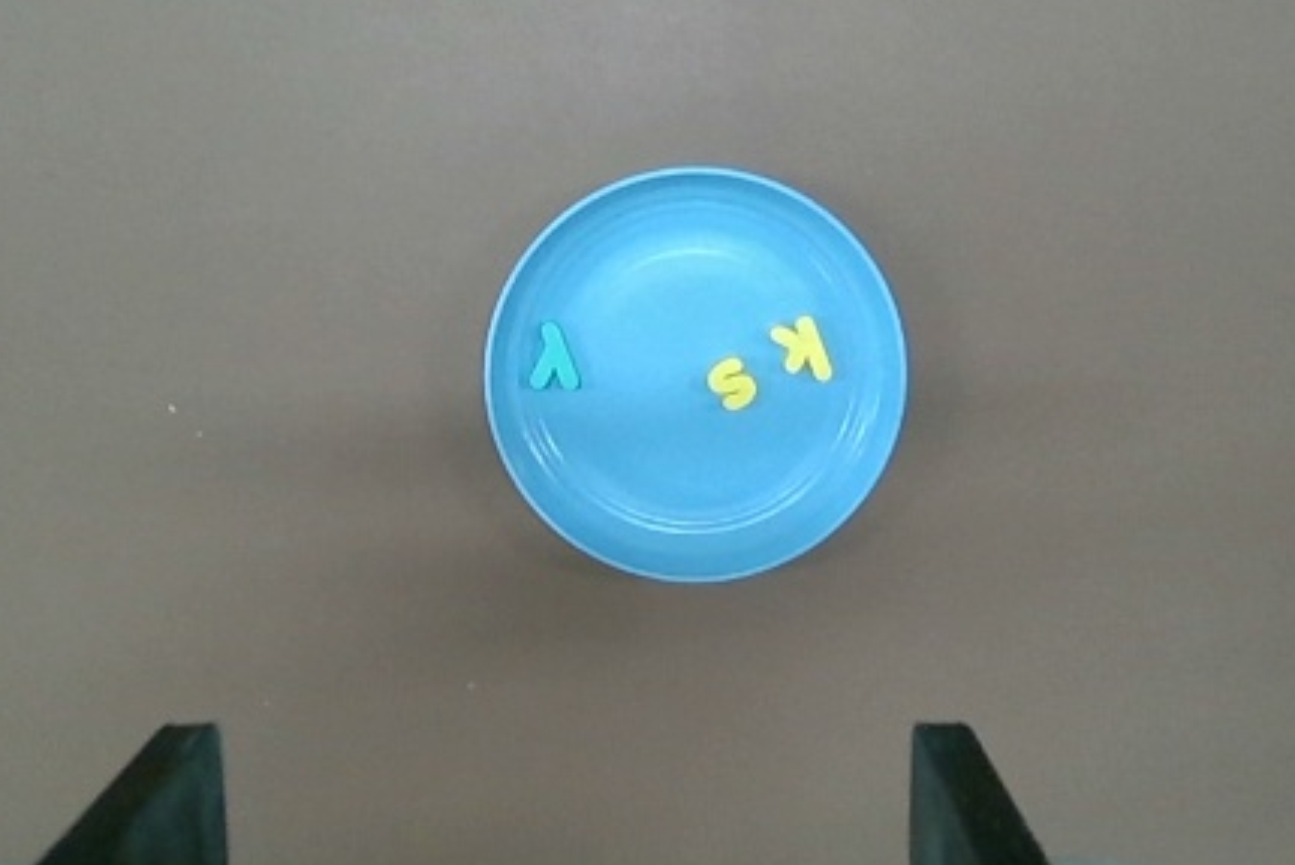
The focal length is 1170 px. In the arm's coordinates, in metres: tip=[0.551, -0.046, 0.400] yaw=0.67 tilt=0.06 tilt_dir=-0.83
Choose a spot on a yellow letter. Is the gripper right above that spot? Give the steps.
Yellow letter: at (733, 384)
Spot straight below the gripper: (619, 311)
Offset right in the image ≈ 0.054 m
Offset up in the image ≈ -0.036 m
Image right, in the arm's axes = (cos(yaw), sin(yaw)) = (cos(0.67), sin(0.67)) = (0.784, 0.621)
Image up, in the arm's axes = (-sin(yaw), cos(yaw)) = (-0.621, 0.784)
Move = offset right * image right + offset up * image up = 0.054 * (0.784, 0.621) + (-0.036) * (-0.621, 0.784) = (0.065, 0.005) m
New position = tip + move = (0.551, -0.046) + (0.065, 0.005) = (0.616, -0.041) m
Length of the move = sqrt(0.065^2 + 0.005^2) = 0.065 m
Lined up (within 0.02 m)? 0.065 >= 0.02, so no
